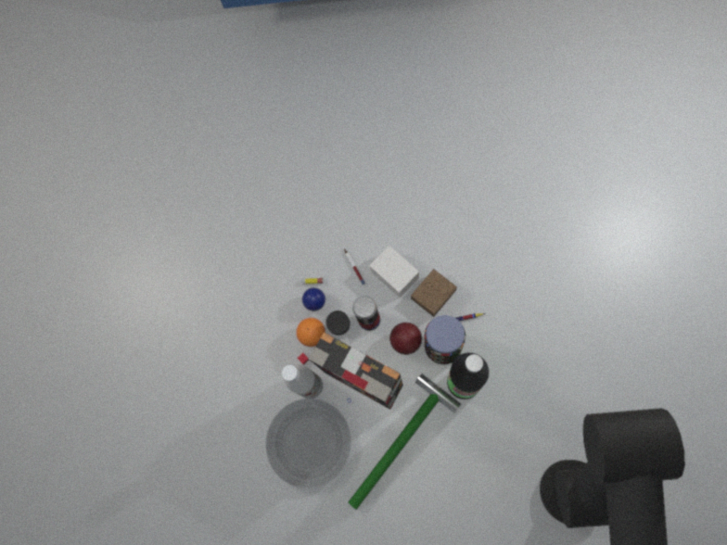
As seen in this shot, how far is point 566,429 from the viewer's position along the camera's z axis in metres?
1.324

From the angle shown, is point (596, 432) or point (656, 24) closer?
point (596, 432)

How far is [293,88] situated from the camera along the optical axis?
1.644m

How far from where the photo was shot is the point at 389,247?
1428 millimetres

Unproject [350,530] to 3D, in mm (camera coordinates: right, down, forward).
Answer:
(-29, 557, 1305)

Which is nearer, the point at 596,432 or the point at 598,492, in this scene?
the point at 596,432

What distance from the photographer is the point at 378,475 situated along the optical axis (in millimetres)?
1310

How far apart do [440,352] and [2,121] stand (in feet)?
4.577

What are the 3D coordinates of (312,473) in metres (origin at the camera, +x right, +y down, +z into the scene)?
(-0.112, 0.444, 1.339)

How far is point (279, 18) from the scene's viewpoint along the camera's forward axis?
5.633ft

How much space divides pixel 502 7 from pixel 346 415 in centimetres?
116.6

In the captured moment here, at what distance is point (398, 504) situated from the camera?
1.311 m

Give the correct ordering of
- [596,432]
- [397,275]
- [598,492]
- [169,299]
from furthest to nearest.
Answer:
[169,299] > [397,275] > [598,492] > [596,432]

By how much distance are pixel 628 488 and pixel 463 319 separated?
0.602 m

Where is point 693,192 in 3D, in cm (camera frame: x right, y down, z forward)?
(79.1, -19.2, 145.2)

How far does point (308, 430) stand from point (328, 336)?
0.284 m

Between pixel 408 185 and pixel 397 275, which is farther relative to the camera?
pixel 408 185

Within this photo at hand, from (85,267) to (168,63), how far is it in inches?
24.46

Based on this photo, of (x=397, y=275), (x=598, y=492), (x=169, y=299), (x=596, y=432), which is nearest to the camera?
(x=596, y=432)

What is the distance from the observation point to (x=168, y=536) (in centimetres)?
133.7

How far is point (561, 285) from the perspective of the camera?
1.417 metres

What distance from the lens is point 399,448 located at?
132.2cm

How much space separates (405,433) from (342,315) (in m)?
0.302
